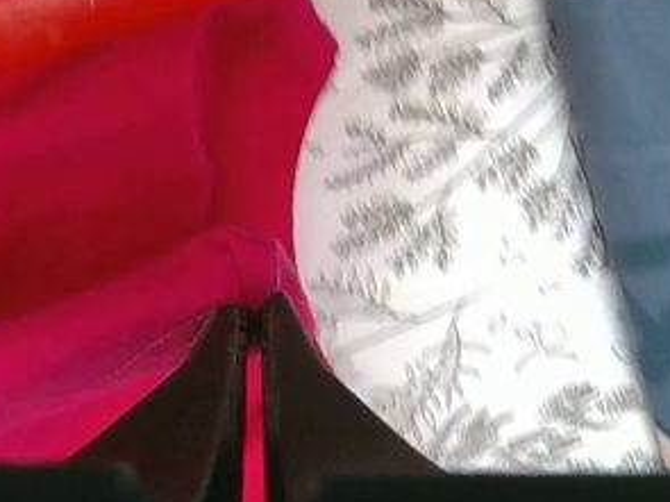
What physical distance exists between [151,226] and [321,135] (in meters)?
0.052

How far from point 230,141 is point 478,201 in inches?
2.84

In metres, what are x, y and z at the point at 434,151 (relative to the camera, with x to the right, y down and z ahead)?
(0.027, -0.028, 0.247)

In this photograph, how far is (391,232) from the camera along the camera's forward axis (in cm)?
25.4

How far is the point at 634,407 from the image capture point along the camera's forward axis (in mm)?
288

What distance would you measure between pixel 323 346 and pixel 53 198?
89 mm

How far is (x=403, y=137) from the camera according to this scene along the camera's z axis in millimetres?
244

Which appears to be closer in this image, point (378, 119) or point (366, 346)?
point (378, 119)

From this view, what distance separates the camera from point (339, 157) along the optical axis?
244 mm

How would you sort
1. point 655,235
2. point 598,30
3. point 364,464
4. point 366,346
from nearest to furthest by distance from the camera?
point 364,464 < point 598,30 < point 655,235 < point 366,346

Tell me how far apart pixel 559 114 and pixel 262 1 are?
8.8cm

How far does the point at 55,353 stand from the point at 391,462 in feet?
0.485

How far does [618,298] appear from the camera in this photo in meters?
0.272

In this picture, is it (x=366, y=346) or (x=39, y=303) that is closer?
(x=39, y=303)

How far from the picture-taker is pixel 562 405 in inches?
11.18

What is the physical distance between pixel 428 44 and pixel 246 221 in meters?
0.067

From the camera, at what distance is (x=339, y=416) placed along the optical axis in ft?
0.309

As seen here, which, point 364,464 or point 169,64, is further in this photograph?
point 169,64

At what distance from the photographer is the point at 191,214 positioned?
0.777 ft

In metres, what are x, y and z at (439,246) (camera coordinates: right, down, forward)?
(0.029, -0.002, 0.258)

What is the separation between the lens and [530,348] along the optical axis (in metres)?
0.275

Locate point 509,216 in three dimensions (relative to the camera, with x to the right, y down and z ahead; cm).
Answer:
(4.9, -1.0, 25.7)

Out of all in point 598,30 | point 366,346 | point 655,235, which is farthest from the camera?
point 366,346
